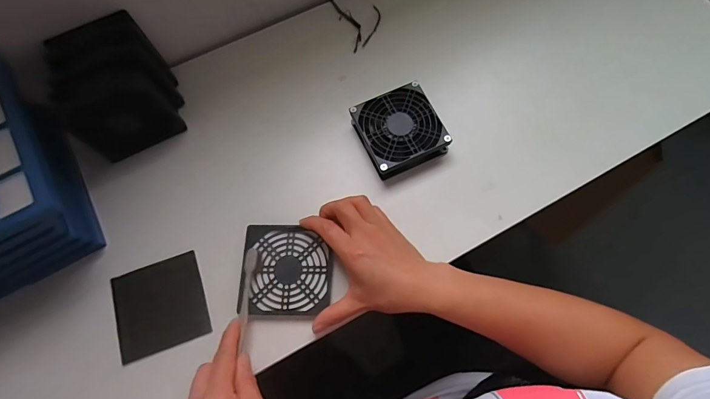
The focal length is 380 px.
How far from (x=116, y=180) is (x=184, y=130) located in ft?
0.316

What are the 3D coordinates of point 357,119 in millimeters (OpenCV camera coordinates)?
(4, -95, 451)

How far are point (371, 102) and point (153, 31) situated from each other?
0.290 m

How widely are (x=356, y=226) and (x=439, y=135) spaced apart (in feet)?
0.478

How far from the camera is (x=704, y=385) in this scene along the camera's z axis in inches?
9.82

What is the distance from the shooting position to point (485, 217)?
1.427 feet

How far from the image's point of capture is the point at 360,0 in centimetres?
52.5

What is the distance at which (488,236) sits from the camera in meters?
0.421

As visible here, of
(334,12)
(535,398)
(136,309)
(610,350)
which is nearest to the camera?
(535,398)

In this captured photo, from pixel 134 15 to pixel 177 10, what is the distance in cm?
4.8

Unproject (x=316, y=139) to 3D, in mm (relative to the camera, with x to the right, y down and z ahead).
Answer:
(-48, -76, 484)

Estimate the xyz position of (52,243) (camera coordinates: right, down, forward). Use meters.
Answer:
(-0.294, 0.042, 0.391)

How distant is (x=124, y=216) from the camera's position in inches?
18.03

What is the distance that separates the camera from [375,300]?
376mm

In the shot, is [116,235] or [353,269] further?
[116,235]

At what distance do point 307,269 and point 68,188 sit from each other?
0.268 meters

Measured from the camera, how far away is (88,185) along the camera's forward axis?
468mm

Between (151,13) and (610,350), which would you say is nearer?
(610,350)

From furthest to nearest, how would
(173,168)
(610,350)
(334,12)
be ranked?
(334,12)
(173,168)
(610,350)

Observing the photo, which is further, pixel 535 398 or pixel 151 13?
pixel 151 13

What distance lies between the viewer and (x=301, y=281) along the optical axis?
1.392 ft

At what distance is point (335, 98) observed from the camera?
1.628ft

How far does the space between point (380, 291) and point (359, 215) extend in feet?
0.271
